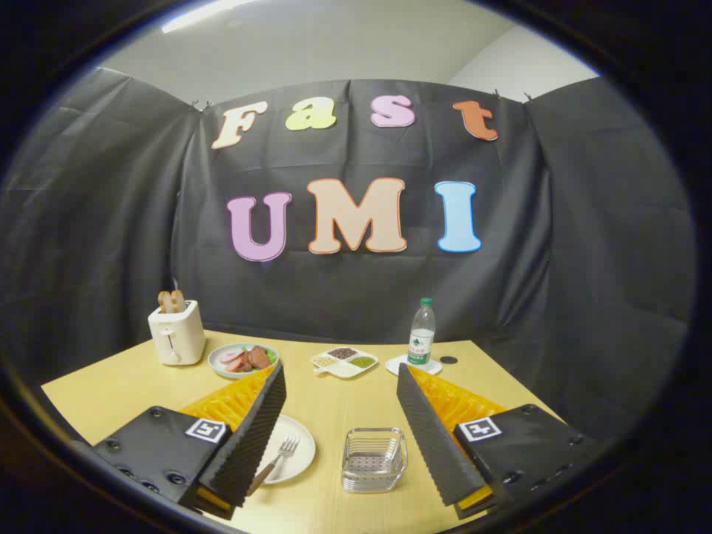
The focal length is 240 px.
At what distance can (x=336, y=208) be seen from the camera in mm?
916

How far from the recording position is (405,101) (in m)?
0.88

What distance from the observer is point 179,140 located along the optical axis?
0.96 m

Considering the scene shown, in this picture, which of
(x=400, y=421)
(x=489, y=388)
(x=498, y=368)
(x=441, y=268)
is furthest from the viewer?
(x=441, y=268)

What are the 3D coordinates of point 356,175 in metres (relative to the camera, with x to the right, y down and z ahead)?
(0.004, -0.419, 0.907)

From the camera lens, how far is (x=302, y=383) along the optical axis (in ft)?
1.80

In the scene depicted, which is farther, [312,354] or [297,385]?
[312,354]

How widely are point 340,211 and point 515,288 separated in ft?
2.52

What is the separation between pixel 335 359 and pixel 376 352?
0.540 ft

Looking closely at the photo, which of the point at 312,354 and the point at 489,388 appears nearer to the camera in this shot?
the point at 489,388

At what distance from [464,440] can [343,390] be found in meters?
0.55

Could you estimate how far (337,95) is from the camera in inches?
35.78

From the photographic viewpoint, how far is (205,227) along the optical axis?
0.98 m

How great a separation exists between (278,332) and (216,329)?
33.2 centimetres

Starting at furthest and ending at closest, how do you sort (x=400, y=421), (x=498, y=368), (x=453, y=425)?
(x=498, y=368), (x=400, y=421), (x=453, y=425)

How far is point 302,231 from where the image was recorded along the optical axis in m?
0.93

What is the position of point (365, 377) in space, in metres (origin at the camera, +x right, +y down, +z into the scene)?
(0.027, 0.342, 0.593)

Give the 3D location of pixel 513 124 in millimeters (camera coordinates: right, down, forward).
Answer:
(775, -811, 785)

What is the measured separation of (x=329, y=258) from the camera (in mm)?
926

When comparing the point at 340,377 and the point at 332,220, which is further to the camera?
the point at 332,220

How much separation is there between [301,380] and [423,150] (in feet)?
3.41

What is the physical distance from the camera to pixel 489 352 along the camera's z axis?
33.06 inches

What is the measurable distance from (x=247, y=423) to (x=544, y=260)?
110.4 centimetres
